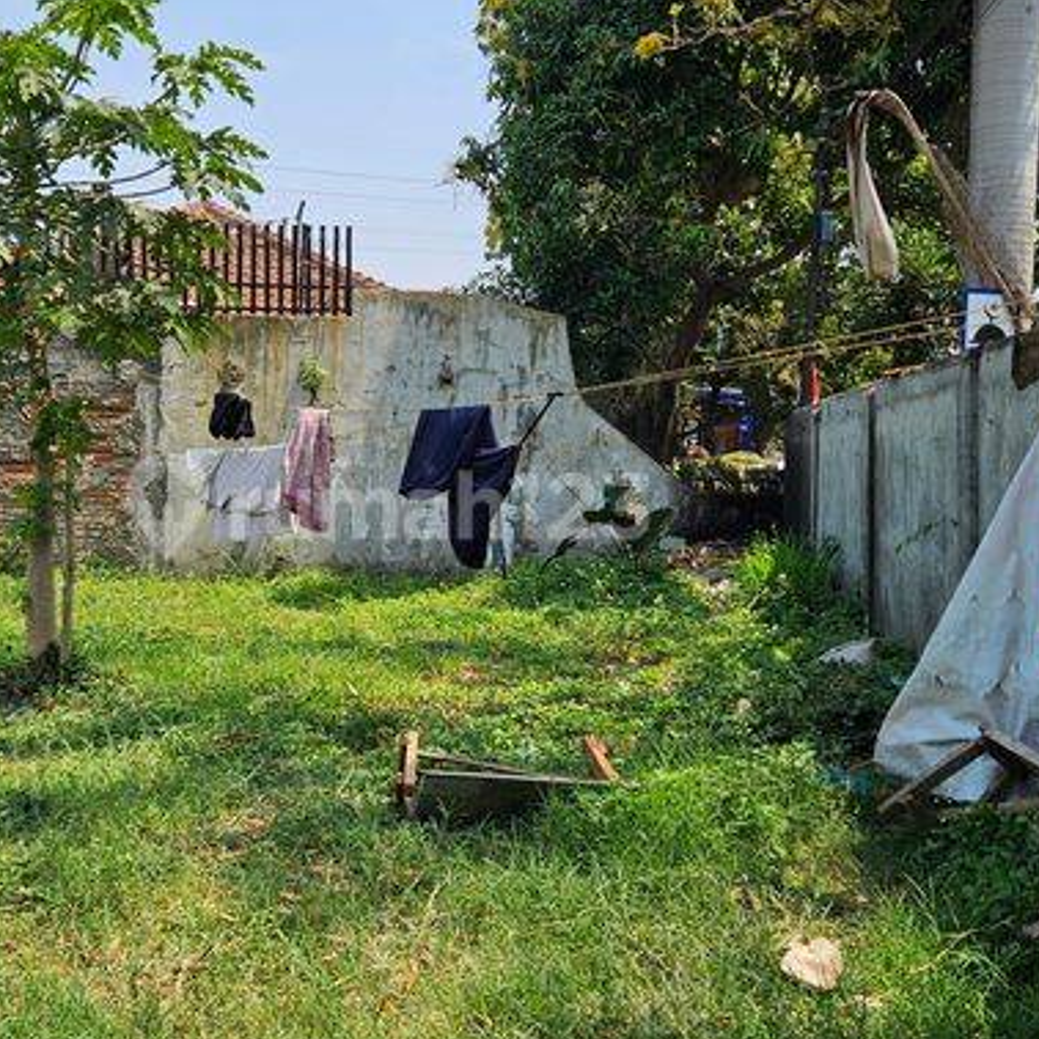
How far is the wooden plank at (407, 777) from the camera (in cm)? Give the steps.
Edge pixels: (413, 730), (406, 814)
True span ≈ 29.6 cm
Span in the image = √((413 − 406)² + (814 − 730)²) = 84 px
Focal length ≈ 1180 px
Depth = focal length × true span / span in the image = 1180 × 29.6 / 84 = 415.8 cm
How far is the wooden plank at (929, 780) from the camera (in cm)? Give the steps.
Edge pixels: (879, 810), (991, 738)
True span ≈ 42.9 cm
Span in the image = √((991 − 879)² + (810 − 738)²) = 133 px
Depth = focal length × true span / span in the image = 1180 × 42.9 / 133 = 380.6 cm
